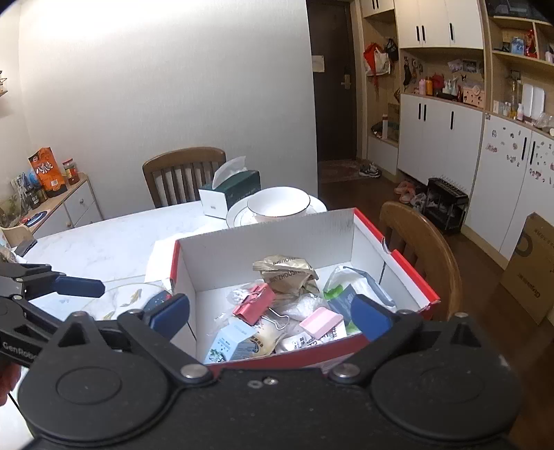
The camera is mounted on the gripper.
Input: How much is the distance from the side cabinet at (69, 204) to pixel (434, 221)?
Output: roughly 2.467m
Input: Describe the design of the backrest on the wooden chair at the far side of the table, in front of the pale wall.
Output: It has a row of upright wooden slats beneath a curved top rail.
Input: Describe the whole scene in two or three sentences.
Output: A black gripper with two blue-tipped fingers is held in front of a white table, where an open white box with red edges holds an assortment of small packages. A tissue box and a round white dish sit behind it, with wooden chairs around the table. In the background are a grey-white wall, a dark door, and tall white cabinets with open wooden shelves.
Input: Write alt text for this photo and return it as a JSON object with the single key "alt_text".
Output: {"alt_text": "A black gripper in front of an open box of small packages on a white table, with chairs and white cabinets in the room behind."}
